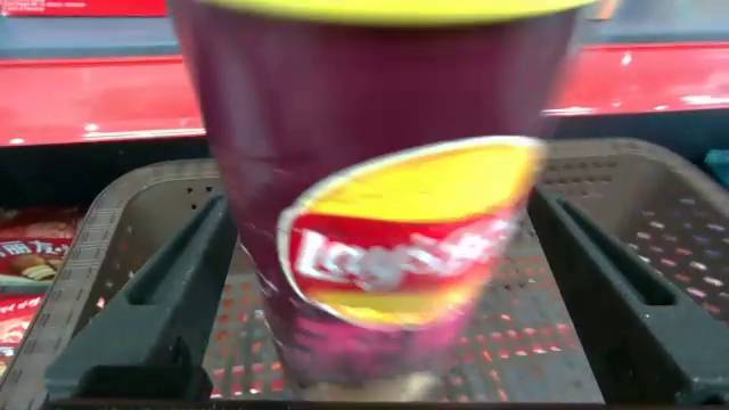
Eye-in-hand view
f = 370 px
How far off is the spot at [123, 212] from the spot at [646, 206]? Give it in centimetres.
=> 32.3 centimetres.
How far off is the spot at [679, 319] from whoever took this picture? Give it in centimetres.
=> 7.0 centimetres.
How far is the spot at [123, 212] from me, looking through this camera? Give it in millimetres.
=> 195 millimetres.
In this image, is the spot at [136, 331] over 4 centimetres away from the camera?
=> Yes.
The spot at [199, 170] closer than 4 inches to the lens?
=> No.
